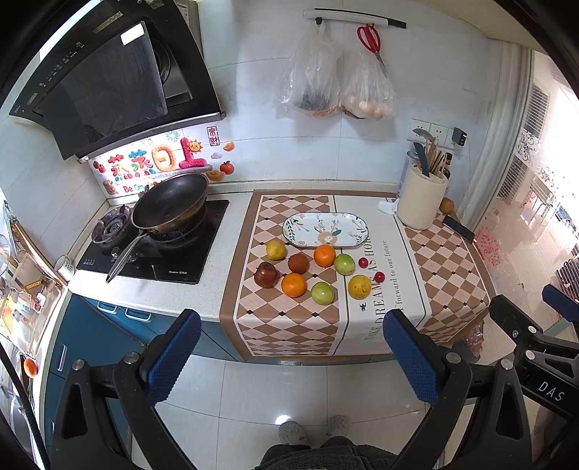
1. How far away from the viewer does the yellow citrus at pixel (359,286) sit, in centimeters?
The yellow citrus at pixel (359,286) sits about 53.8 centimeters away.
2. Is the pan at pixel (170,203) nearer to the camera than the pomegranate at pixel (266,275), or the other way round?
The pomegranate is the nearer one.
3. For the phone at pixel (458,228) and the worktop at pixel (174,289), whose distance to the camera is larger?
The phone, it's more distant.
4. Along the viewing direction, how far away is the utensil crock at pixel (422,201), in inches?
Estimated at 25.2 inches.
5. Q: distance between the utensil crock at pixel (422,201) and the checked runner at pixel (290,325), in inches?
It's about 22.7 inches.
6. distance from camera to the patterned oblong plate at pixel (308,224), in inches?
It's about 29.5 inches away.
